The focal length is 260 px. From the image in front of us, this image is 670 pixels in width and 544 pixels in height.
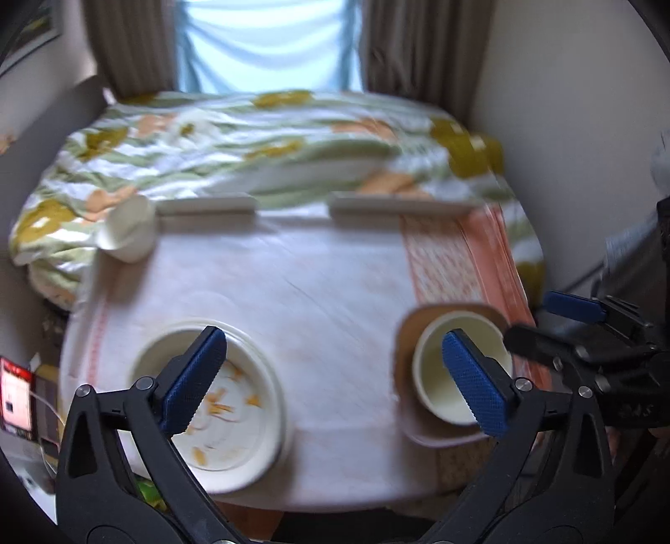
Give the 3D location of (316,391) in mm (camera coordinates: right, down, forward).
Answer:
(-19, 143, 246)

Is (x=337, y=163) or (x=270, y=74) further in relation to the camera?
(x=270, y=74)

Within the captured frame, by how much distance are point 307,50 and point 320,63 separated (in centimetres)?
10.6

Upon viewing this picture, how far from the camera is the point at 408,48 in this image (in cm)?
88.3

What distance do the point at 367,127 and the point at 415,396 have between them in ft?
2.952

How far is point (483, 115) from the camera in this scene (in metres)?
0.976

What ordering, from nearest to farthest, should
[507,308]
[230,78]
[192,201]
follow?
[507,308]
[192,201]
[230,78]

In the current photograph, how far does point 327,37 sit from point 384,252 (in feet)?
4.343

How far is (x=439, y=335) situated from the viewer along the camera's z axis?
0.752ft

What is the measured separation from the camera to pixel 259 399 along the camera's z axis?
21.3 cm

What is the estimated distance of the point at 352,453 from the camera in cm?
20.7

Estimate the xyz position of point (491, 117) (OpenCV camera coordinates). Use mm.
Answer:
(738, -652, 920)

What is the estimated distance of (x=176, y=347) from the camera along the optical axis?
0.734 feet

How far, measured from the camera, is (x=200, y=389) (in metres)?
0.081

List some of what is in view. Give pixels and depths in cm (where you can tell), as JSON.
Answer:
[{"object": "cream bowl", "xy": [434, 366]}, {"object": "small white bowl", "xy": [128, 230], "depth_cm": 33.7}, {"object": "brown plate", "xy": [408, 335], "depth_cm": 22.6}]

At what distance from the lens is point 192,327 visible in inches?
8.93

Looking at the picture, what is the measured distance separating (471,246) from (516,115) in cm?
87.0

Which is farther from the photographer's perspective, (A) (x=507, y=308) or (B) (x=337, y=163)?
(B) (x=337, y=163)
